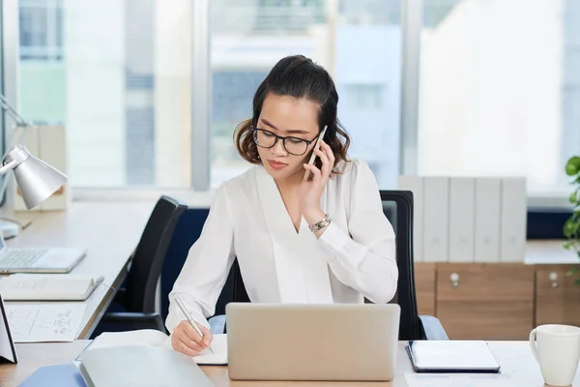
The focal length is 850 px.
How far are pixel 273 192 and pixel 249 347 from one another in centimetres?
64

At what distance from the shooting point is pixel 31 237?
3.14 m

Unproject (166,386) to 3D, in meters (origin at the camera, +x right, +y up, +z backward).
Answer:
(-0.19, -0.30, -1.34)

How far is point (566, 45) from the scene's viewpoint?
13.2ft

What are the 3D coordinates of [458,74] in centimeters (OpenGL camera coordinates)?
(80, 57, -402)

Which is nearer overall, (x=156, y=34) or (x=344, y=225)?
(x=344, y=225)

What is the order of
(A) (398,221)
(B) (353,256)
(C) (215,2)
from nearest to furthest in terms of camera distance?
(B) (353,256), (A) (398,221), (C) (215,2)

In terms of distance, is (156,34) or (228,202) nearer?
(228,202)

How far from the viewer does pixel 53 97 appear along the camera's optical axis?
4070 millimetres

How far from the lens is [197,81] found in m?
4.05

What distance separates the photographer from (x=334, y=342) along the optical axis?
141cm

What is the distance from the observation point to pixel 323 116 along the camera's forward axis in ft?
6.42

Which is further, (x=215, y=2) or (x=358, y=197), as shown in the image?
(x=215, y=2)

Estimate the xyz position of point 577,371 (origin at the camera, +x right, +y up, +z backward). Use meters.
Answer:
(0.52, -0.32, -1.53)

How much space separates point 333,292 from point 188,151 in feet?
7.39

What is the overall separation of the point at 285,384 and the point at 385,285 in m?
0.52

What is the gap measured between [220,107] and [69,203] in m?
0.86

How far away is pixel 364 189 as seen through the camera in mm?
2002

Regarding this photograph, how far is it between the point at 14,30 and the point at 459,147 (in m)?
2.19

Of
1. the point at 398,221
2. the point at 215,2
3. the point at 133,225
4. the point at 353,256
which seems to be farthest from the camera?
the point at 215,2

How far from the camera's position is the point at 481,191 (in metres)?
3.38

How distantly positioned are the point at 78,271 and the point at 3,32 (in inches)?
75.1

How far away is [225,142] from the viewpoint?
413cm
